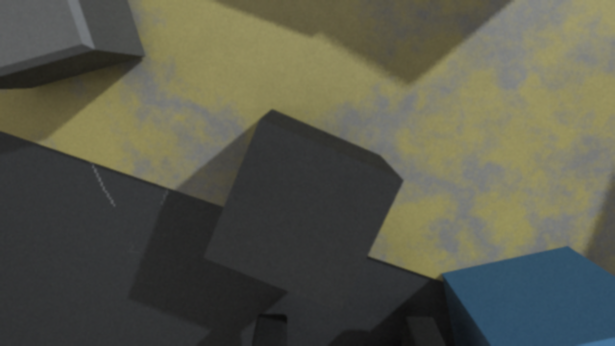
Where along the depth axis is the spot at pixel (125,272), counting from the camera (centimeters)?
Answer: Roughly 14 cm from the viewpoint.
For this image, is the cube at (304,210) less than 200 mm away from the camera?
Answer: Yes.
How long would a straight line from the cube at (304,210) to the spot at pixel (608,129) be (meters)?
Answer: Somewhere around 0.09 m.
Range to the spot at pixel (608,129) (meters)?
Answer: 0.13 m or so.
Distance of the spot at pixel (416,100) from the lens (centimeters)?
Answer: The spot at pixel (416,100) sits about 13 cm away.
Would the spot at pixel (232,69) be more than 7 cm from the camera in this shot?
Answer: Yes.
